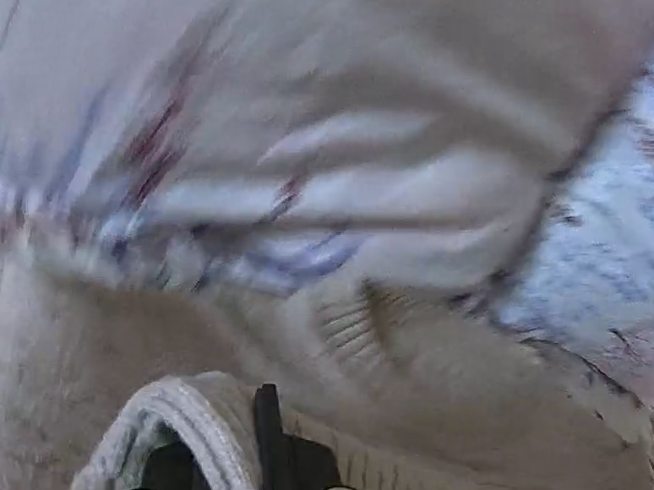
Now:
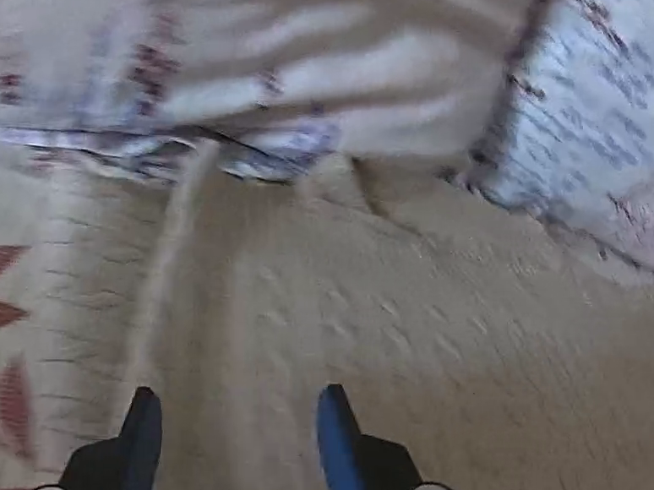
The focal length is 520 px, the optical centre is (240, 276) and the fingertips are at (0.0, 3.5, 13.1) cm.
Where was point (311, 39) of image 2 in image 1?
[350, 148]
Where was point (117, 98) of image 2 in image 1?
[101, 177]
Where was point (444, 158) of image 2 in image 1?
[463, 287]
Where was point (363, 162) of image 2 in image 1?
[376, 284]
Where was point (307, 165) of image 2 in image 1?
[310, 276]
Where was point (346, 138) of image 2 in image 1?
[364, 259]
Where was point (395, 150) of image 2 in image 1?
[416, 279]
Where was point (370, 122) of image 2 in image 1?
[397, 246]
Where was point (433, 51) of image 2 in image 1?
[485, 177]
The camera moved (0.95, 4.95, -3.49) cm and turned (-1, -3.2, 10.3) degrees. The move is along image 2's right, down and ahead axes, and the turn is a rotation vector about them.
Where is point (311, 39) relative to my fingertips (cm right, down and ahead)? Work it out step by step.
Match in image 1: (350, 148)
Lens distortion: too large to triangulate
Depth ≈ 21.8 cm
Right of the camera ≈ 3.2 cm
Down from the camera ≈ -10.8 cm
Offset = (right, down, depth) - fingertips = (3.2, -10.8, 21.8) - (0.0, 3.5, 13.1) = (3.2, -14.3, 8.7) cm
Between the fingers? no
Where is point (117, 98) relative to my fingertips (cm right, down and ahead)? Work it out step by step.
Match in image 1: (101, 177)
Lens distortion: too large to triangulate
Depth ≈ 21.6 cm
Right of the camera ≈ -5.5 cm
Down from the camera ≈ -7.9 cm
Offset = (right, down, depth) - fingertips = (-5.5, -7.9, 21.6) - (0.0, 3.5, 13.1) = (-5.5, -11.4, 8.5) cm
Between the fingers? no
